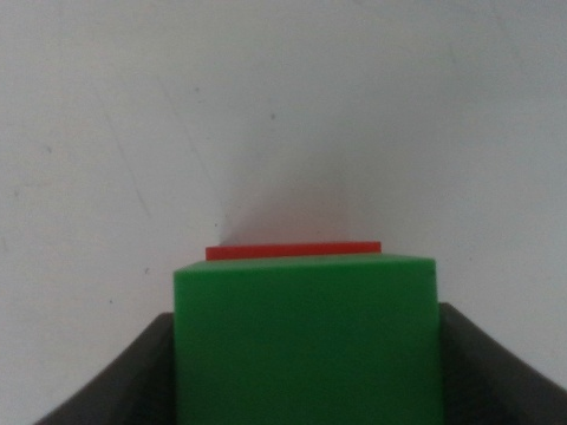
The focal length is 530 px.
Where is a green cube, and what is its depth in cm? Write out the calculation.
Position in the image: (306, 331)
Edges: (175, 341), (437, 338)
Size in the image = sqrt((437 - 175)^2 + (341 - 338)^2) = 262 px
Actual size: about 5.2 cm
Distance = focal length * actual size / size in the image = 530 * 5.2 / 262 = 10.5 cm
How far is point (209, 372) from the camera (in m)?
0.11
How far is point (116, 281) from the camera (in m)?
0.20
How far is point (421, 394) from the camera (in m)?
0.11
